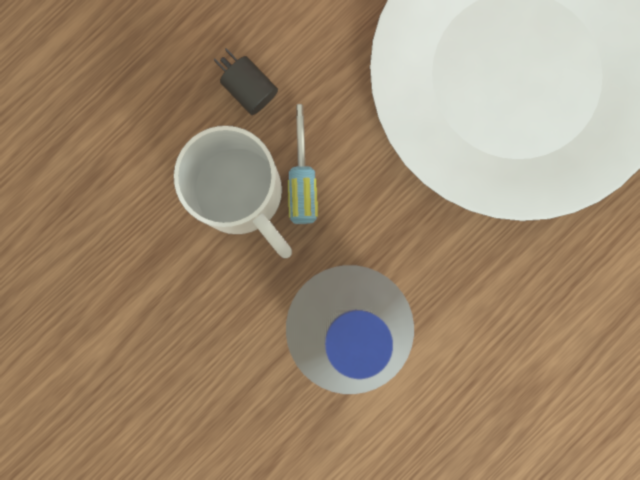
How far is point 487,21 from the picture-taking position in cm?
64.5

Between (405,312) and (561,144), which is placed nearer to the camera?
(405,312)

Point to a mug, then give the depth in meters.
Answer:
[230, 183], 0.638 meters

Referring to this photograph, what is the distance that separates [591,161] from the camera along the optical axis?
2.069 ft

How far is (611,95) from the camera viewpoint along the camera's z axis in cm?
63.9

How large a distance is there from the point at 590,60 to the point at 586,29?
27mm

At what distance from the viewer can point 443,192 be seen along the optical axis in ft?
2.035

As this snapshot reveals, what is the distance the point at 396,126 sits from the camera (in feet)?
2.055

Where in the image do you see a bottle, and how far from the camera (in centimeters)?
(352, 331), 33.5 centimeters

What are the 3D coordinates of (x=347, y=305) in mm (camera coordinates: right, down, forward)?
(14, 34, 399)

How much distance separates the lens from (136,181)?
25.30 inches

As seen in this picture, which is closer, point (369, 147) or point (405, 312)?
point (405, 312)

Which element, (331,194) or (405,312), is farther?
(331,194)

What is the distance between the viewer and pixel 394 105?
62.9cm

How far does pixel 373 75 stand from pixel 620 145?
212mm

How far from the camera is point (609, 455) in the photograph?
628 mm

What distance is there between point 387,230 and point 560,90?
0.617 feet

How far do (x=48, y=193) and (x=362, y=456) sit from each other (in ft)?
1.127

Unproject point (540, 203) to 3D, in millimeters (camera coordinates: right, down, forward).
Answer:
(181, -30, 623)
